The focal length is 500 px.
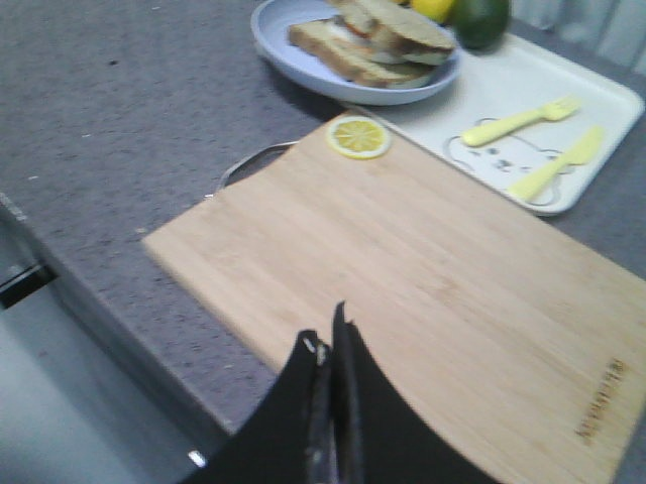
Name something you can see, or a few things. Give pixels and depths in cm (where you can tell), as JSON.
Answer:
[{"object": "yellow fork", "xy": [518, 120], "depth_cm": 51.1}, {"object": "cutting board", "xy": [424, 272], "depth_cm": 36.4}, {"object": "tray", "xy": [506, 92], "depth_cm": 56.3}, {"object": "plate", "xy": [293, 62]}]

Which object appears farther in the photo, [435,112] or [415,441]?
[435,112]

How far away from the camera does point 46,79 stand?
49.2 cm

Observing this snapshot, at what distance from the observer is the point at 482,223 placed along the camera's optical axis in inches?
15.89

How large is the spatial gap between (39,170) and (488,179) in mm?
388

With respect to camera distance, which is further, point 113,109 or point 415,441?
point 113,109

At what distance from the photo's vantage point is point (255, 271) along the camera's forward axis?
13.72 inches

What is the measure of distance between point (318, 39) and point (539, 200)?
0.271m

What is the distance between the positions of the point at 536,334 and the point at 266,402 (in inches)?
11.94

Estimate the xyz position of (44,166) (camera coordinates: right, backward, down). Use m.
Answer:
(-0.227, -0.414, -0.052)

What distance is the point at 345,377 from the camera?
0.089 m

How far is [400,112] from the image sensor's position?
1.693ft

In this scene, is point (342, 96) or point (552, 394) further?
point (342, 96)

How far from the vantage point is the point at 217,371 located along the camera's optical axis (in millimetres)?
315

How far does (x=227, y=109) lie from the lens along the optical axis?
492 mm

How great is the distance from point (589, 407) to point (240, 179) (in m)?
0.301

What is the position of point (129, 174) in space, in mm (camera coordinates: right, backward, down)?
(-159, -419, -46)

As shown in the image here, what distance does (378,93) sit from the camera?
17.97 inches
